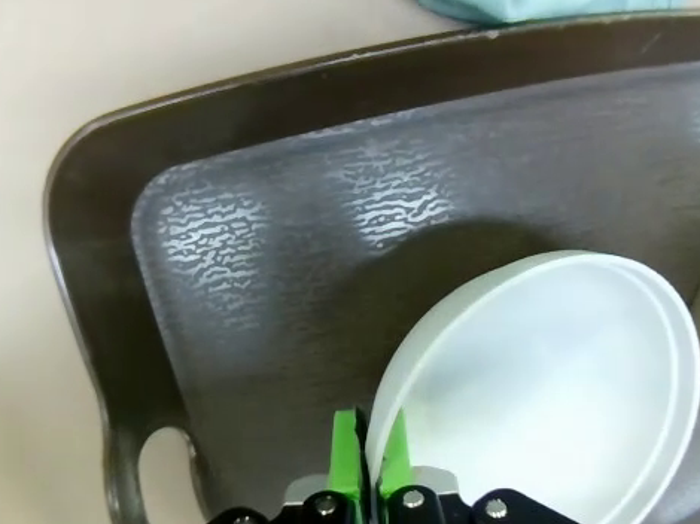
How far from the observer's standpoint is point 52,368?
0.161 meters

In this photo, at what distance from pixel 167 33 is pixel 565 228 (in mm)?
151

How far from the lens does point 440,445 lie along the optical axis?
0.161m

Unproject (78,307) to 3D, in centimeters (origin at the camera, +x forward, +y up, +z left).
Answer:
(15.0, -1.4, 8.3)

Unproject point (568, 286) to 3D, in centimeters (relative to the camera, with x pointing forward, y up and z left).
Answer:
(15.0, -0.7, -6.4)

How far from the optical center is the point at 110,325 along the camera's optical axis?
0.157 metres

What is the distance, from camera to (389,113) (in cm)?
16.5

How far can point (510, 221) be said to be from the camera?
7.13 inches

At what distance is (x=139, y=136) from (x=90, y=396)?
92 millimetres

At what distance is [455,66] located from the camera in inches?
6.22

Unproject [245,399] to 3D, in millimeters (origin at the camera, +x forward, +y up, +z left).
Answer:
(176, -47, 35)

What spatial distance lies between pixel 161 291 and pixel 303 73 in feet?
0.257

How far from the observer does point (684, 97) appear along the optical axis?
0.617 feet

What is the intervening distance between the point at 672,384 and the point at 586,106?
0.103m

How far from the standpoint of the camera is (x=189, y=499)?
182 millimetres

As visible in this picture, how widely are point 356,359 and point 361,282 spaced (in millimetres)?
27

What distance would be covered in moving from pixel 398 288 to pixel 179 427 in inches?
3.48

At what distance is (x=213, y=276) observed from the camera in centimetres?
16.4
